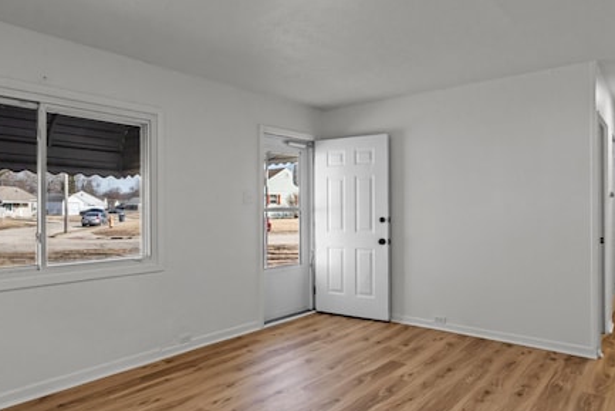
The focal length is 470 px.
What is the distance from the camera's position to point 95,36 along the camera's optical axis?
3.24m

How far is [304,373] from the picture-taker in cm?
353

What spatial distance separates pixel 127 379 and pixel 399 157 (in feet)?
11.0

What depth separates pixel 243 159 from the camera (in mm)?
4639

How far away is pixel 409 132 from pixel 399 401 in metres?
2.87

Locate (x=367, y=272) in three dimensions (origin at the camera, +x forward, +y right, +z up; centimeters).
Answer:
(517, 66, -74)

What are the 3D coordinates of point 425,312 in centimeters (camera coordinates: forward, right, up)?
(486, 122, -110)

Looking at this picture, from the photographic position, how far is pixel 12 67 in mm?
3020

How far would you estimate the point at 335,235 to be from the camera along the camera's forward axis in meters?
5.41

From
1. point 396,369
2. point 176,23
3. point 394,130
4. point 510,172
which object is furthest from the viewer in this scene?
point 394,130

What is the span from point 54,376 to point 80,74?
2.14m

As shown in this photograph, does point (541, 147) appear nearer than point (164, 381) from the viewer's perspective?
No

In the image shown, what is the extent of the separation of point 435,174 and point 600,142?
4.80ft

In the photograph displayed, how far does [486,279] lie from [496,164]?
3.56ft

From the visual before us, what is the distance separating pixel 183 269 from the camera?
160 inches

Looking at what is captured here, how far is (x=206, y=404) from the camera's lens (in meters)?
2.98

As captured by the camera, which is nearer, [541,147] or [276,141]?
[541,147]

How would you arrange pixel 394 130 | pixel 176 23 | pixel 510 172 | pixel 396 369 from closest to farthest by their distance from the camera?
pixel 176 23 → pixel 396 369 → pixel 510 172 → pixel 394 130

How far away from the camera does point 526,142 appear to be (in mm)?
4246

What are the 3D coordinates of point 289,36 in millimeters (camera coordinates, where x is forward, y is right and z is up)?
(3277, -129, 1175)

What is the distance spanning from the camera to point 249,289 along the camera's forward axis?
467cm

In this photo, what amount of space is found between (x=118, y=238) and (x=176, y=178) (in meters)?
0.69

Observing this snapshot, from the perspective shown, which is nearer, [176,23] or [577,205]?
[176,23]
